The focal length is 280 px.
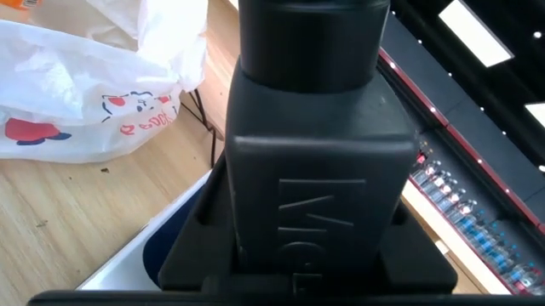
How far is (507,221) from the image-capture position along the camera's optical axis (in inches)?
64.22

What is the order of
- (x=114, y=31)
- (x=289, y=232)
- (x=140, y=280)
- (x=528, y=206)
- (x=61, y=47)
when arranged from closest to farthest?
1. (x=289, y=232)
2. (x=140, y=280)
3. (x=61, y=47)
4. (x=114, y=31)
5. (x=528, y=206)

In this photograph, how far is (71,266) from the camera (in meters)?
0.146

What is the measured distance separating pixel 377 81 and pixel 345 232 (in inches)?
1.39

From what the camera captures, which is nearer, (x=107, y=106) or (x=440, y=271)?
(x=440, y=271)

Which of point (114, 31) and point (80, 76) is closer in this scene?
point (80, 76)

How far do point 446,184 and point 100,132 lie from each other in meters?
1.894

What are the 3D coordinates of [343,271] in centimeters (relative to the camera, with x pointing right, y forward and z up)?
(1.9, 7.4, -3.2)

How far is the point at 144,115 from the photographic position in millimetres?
219

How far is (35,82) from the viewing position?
0.148 m

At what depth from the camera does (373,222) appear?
0.203ft

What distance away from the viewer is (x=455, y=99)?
172.8 centimetres

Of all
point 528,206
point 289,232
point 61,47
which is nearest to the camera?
point 289,232

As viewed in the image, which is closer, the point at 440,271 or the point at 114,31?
the point at 440,271

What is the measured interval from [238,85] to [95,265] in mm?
153

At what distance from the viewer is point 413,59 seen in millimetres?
1771

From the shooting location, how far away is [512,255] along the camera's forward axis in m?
1.610

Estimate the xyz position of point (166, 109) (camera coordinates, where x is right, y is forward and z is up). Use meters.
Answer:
(-0.093, 0.246, 0.039)

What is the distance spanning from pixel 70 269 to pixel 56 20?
0.269 m

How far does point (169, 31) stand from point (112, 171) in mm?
169

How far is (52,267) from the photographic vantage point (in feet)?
0.453

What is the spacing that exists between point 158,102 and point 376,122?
20.7 cm

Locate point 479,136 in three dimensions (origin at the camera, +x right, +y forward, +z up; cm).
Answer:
(127.5, 168.8, 10.3)
